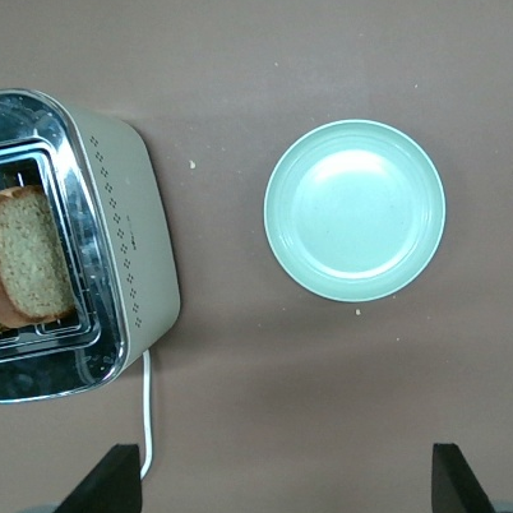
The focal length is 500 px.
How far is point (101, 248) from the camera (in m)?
0.39
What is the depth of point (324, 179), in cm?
55.0
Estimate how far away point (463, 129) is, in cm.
54.8
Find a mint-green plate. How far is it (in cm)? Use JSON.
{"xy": [354, 200], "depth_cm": 55.4}
